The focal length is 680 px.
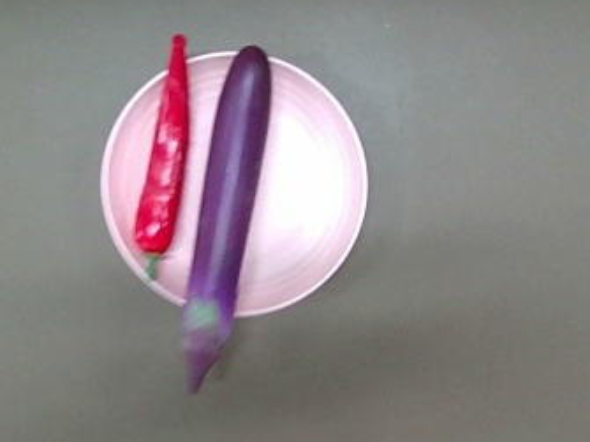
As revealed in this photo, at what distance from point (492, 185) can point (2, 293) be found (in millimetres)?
396

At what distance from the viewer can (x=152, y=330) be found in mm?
547

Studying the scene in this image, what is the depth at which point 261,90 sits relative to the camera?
19.75 inches

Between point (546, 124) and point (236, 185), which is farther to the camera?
point (546, 124)

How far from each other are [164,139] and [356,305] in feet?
0.65

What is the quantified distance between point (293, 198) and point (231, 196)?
5.5 cm

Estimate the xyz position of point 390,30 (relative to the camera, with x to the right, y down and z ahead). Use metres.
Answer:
(0.074, -0.147, 0.530)

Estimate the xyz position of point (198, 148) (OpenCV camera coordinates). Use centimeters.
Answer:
(-7.3, -5.5, 52.9)

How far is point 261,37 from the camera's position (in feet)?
1.74

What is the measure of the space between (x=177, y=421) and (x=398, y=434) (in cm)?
18.2

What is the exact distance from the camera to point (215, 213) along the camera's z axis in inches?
19.76

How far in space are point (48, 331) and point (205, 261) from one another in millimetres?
148

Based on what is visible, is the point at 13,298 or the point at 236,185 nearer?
the point at 236,185

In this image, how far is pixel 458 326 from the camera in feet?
1.80

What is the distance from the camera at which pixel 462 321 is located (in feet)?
1.80

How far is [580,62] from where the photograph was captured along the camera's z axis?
1.744 feet

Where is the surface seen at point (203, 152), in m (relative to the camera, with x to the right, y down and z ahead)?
(-0.069, -0.052, 0.529)

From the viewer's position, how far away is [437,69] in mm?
532

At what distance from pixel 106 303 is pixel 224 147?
0.528ft

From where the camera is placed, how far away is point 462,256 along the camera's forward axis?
54.4 centimetres

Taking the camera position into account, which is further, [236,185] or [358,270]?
[358,270]
